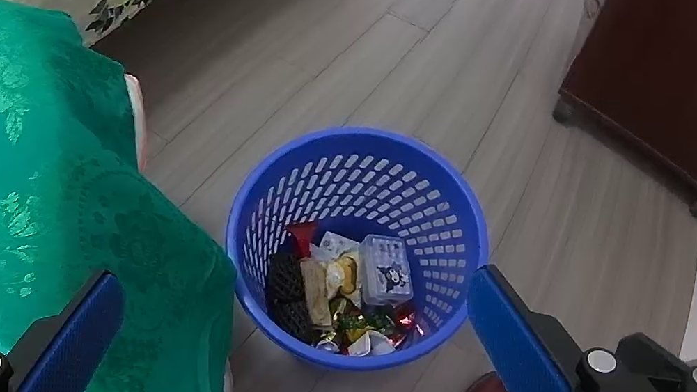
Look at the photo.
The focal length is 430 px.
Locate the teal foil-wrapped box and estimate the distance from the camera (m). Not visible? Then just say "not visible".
not visible
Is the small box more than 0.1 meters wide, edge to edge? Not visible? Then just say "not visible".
nope
